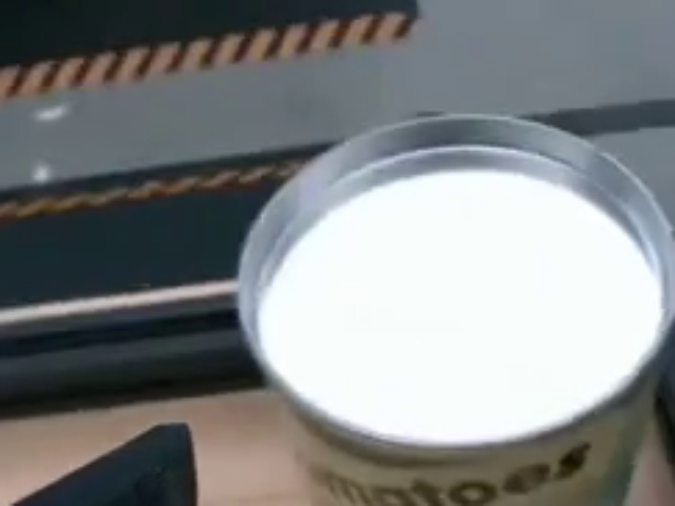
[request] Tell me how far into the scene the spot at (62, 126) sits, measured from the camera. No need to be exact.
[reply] 1.7 m.
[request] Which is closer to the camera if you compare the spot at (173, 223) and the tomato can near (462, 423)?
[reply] The tomato can near (462, 423).
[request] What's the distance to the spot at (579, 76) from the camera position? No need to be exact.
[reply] 1.6 m.
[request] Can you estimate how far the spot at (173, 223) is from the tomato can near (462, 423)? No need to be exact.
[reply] 1.4 m.
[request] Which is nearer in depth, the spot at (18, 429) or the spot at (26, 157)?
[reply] The spot at (18, 429).
